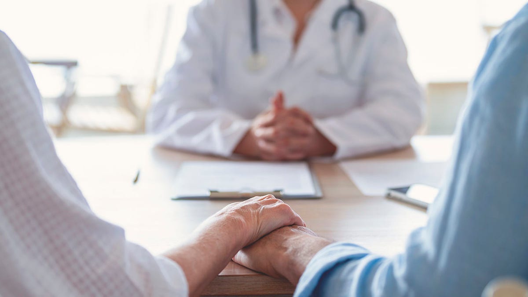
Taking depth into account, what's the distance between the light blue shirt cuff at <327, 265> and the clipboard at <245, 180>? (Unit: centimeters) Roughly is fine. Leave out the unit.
39
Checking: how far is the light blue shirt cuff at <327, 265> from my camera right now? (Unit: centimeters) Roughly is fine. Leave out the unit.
98
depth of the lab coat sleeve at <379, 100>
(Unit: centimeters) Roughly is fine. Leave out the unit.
171
